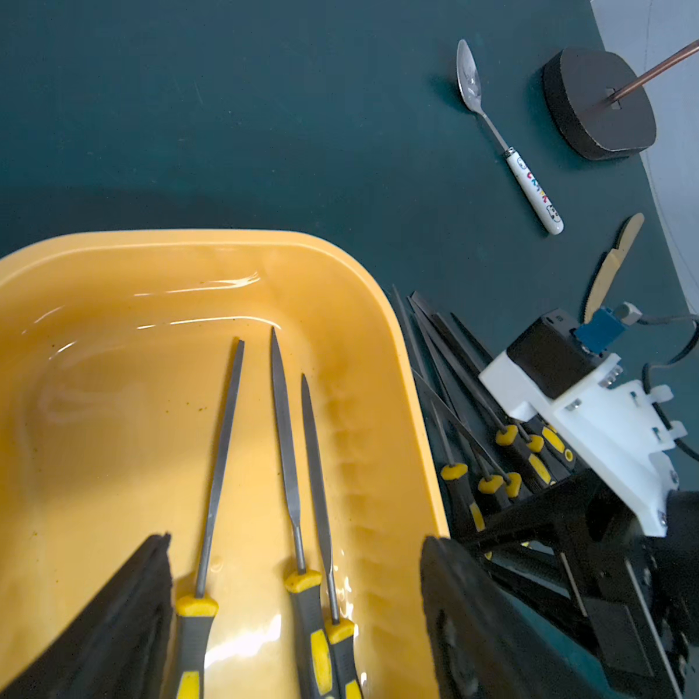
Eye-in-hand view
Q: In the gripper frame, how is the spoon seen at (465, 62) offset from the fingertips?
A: Right by 13.9 cm / up by 13.6 cm / forward by 33.9 cm.
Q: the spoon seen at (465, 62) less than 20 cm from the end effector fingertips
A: No.
